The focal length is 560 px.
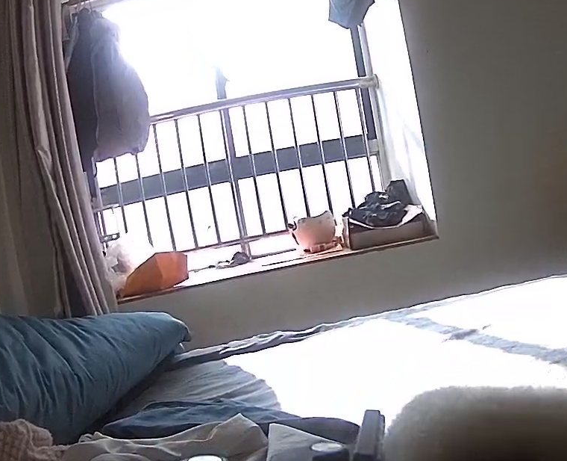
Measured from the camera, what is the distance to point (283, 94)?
3.00 meters

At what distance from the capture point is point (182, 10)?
2.86m

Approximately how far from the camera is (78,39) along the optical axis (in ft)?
8.34

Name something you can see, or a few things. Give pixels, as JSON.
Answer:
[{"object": "garment", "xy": [561, 424]}]

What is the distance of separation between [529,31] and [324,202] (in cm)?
140.5

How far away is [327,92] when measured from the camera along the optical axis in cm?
303.1

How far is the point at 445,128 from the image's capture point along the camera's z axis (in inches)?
91.48

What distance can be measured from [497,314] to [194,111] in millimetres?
2077

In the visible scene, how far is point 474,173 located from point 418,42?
0.64 metres

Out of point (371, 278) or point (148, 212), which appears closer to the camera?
point (371, 278)

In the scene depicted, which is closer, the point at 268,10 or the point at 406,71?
the point at 406,71

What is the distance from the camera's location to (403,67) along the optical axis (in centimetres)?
241.7

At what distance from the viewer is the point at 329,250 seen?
8.388 feet

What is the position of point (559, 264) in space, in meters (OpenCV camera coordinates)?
(1.222, 0.139, 2.284)

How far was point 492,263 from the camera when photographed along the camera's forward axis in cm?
231.0

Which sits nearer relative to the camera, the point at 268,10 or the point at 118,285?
the point at 118,285

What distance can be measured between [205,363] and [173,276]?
0.98 meters

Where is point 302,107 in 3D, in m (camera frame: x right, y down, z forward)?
(0.090, -0.678, 3.069)
